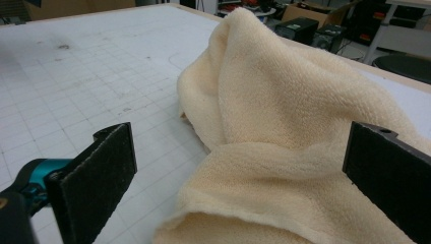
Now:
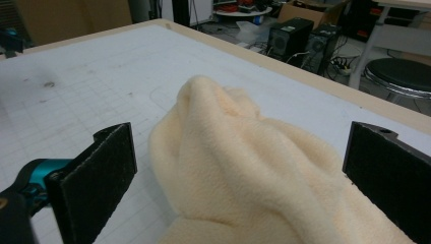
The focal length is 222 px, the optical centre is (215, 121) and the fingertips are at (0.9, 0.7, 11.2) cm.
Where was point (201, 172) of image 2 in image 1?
[247, 94]
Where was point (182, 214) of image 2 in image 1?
[222, 142]
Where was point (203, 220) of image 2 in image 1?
[249, 142]
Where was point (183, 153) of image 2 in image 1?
[224, 79]
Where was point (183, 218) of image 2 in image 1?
[223, 144]
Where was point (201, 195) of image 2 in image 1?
[247, 118]
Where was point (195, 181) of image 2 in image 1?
[240, 104]
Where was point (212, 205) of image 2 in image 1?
[260, 127]
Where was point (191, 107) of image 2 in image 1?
[234, 33]
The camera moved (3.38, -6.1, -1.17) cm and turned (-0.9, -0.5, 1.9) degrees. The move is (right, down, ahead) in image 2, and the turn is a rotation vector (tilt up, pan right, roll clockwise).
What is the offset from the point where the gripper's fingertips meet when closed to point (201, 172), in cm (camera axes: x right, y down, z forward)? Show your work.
Match in image 1: (247, 94)
Lens distortion: small
Without the rotation = (247, 94) rotated by (0.9, 0.5, -1.9) degrees = (248, 89)
Shift in y = 89 − 172 = -83 px
Pixels from centre = 89 − 121 = -32 px
Depth = (focal length × move down − pixels from centre × move ahead) ÷ shift = (222 × (-6.1) − (-32) × (-1.17)) ÷ (-83) = (-1354.2 − 37.44) ÷ (-83) = -1391.64 ÷ (-83) = 16.8 cm
Right of the camera = (x − centre x) × depth ÷ focal length = (201 − 215) × 16.8 ÷ 222 = -1.1 cm
Down from the camera = (y − centre y) × depth ÷ focal length = (172 − 121) × 16.8 ÷ 222 = 3.9 cm
From the fingertips = (right, down, depth) − fingertips = (-1.1, 3.9, 16.8) − (0.9, 0.7, 11.2) = (-2.0, 3.2, 5.6) cm
Between the fingers? no
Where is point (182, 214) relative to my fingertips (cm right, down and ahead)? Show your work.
Match in image 1: (222, 142)
Lens distortion: small
Without the rotation = (222, 142) rotated by (0.9, 0.5, -1.9) degrees = (225, 138)
Shift in y = 138 − 214 = -76 px
Pixels from centre = 138 − 121 = 17 px
Depth = (focal length × move down − pixels from centre × move ahead) ÷ shift = (222 × (-6.1) − 17 × (-1.17)) ÷ (-76) = (-1354.2 − (-19.89)) ÷ (-76) = -1334.31 ÷ (-76) = 17.6 cm
Right of the camera = (x − centre x) × depth ÷ focal length = (182 − 215) × 17.6 ÷ 222 = -2.6 cm
Down from the camera = (y − centre y) × depth ÷ focal length = (214 − 121) × 17.6 ÷ 222 = 7.4 cm
From the fingertips = (right, down, depth) − fingertips = (-2.6, 7.4, 17.6) − (0.9, 0.7, 11.2) = (-3.5, 6.7, 6.4) cm
Between the fingers? no
